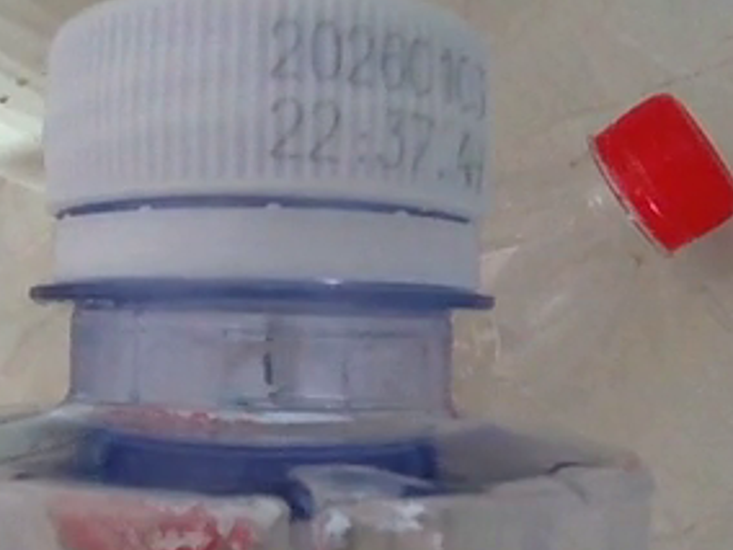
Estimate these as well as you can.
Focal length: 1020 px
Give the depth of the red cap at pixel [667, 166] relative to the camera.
20.9 cm

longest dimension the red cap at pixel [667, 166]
3.1 cm

